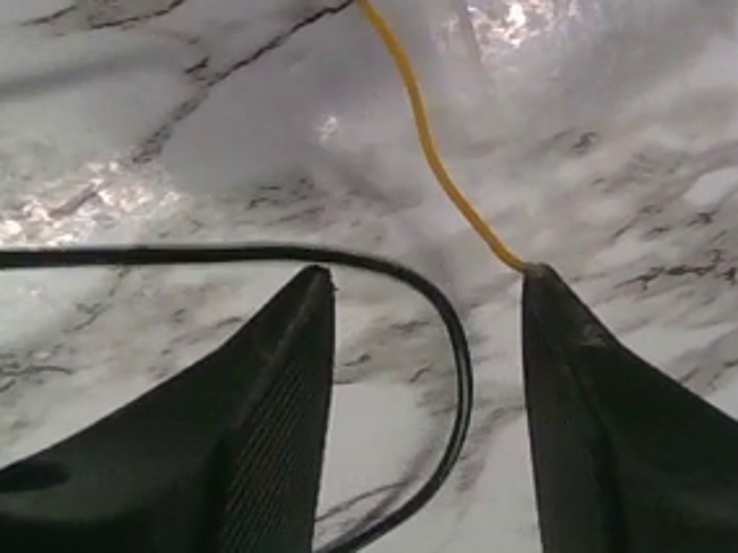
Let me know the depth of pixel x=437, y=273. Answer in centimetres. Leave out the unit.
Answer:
17.3
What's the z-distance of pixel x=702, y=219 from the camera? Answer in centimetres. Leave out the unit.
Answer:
17.5
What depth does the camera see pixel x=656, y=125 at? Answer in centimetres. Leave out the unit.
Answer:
16.1
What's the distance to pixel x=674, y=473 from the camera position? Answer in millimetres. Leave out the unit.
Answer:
76
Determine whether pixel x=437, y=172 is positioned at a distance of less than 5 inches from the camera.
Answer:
nope
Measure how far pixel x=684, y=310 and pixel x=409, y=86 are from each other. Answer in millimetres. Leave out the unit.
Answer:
73
